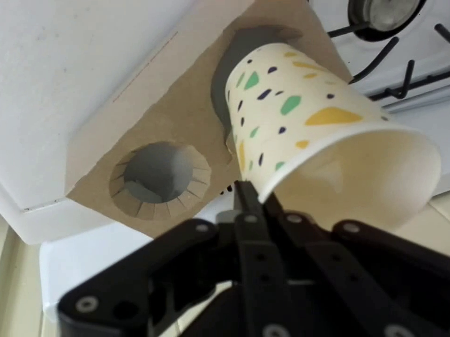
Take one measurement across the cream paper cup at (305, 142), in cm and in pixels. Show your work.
Real span ≈ 13.3 cm
Opposite edges: (225, 89), (414, 214)
Span in pixels = √((414 − 225)² + (214 − 89)²) = 227 px
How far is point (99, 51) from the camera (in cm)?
28.1
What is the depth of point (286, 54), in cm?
20.9
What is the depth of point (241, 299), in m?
0.083
